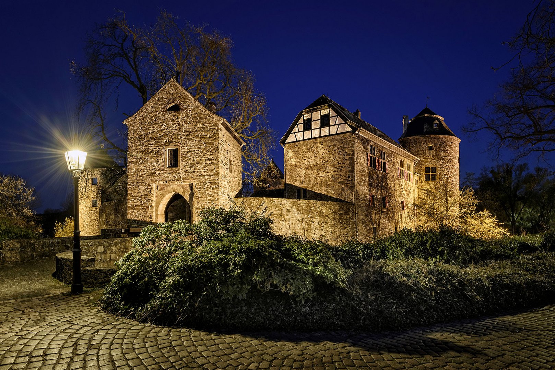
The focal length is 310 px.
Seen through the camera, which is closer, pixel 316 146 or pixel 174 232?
pixel 174 232

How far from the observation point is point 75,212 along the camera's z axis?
7645mm

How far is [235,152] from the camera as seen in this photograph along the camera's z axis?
19422mm

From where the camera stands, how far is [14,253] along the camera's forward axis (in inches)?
439

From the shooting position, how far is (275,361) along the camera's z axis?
164 inches

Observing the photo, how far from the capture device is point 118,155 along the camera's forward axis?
2039cm

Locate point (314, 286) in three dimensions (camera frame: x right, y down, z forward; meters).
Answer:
(0.74, 2.04, 6.16)

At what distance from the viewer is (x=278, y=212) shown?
17219mm

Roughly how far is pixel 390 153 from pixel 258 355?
80.8 ft

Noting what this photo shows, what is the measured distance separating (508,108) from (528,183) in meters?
29.9

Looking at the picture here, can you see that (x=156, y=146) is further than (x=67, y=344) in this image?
Yes

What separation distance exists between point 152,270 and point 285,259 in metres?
2.88

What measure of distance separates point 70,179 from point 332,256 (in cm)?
3552

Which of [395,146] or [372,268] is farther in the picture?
[395,146]

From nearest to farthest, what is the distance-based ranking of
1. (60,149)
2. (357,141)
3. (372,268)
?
(372,268), (357,141), (60,149)

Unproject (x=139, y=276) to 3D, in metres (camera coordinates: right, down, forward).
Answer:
(-2.84, 1.88, 6.34)

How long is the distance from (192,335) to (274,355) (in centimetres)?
144

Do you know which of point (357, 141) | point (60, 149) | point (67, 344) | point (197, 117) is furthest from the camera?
point (60, 149)

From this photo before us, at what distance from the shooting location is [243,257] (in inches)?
216

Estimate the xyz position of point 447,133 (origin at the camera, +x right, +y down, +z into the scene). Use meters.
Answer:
(17.28, -5.26, 31.45)

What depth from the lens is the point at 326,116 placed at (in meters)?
23.0

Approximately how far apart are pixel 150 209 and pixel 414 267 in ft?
42.9

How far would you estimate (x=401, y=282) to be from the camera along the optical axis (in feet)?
21.7
